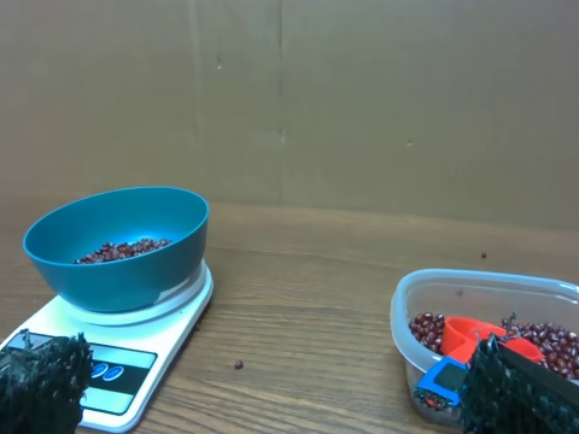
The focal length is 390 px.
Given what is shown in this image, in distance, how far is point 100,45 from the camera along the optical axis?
62.3 centimetres

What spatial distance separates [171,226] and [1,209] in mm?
427

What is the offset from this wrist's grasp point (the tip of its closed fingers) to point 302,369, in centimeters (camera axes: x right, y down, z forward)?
(1.3, 9.5, 23.9)

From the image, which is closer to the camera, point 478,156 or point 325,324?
point 325,324

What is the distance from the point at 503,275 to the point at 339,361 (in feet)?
0.510

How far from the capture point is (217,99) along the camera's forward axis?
0.614 m

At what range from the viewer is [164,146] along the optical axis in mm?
670

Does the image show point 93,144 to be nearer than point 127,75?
No

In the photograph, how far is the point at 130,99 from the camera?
649 mm

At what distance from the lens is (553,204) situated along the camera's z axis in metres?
0.556

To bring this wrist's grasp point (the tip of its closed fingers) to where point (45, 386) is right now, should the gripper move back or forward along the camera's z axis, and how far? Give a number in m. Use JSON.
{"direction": "back", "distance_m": 0.019}

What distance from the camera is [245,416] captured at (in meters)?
0.293

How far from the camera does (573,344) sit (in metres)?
0.300

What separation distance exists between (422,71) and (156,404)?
499 mm

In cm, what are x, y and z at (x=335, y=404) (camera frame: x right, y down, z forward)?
(3.6, 14.4, 30.2)

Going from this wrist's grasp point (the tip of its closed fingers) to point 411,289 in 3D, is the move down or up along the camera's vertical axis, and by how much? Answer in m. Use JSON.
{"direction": "down", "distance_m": 0.025}

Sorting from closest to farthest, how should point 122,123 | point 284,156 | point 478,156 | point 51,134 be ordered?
point 478,156 → point 284,156 → point 122,123 → point 51,134

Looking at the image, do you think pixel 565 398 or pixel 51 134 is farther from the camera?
pixel 51 134

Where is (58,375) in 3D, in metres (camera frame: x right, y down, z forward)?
(-0.048, 0.033, 0.081)

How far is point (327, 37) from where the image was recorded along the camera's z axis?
0.541m

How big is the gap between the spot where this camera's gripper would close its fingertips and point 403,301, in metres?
0.220

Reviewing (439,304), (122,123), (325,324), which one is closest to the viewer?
(439,304)

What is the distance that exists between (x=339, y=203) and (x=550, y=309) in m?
0.355

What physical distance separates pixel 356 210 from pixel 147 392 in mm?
425

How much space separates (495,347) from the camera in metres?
0.088

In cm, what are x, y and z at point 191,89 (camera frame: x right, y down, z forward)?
(-15.7, -20.3, 61.8)

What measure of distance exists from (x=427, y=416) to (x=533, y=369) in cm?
24.0
